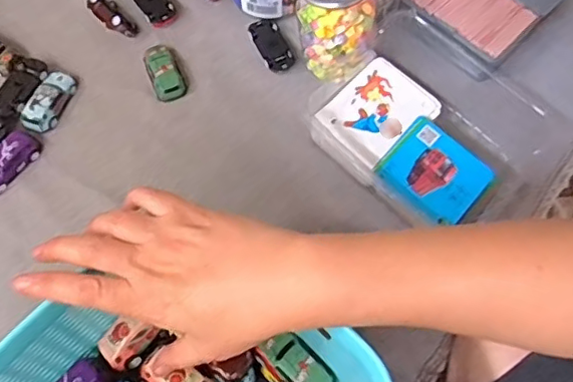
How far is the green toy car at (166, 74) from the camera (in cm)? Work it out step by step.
Edge pixels: (155, 46), (177, 100)
True size: about 5.9 cm
Size in the image = sqrt((177 - 155)^2 + (100 - 46)^2) = 58 px
Focal length: about 580 px
Distance from the camera = focal length * true size / size in the image = 580 * 5.9 / 58 = 59.0 cm
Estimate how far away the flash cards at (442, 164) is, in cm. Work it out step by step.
Edge pixels: (395, 143), (474, 206)
True size: about 8.6 cm
Size in the image = sqrt((474 - 395)^2 + (206 - 143)^2) = 101 px
Distance from the camera = focal length * true size / size in the image = 580 * 8.6 / 101 = 49.4 cm
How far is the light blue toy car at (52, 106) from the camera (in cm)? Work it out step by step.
Edge pixels: (66, 73), (30, 131)
True size: about 6.5 cm
Size in the image = sqrt((66 - 30)^2 + (131 - 73)^2) = 68 px
Distance from the camera = focal length * true size / size in the image = 580 * 6.5 / 68 = 55.4 cm
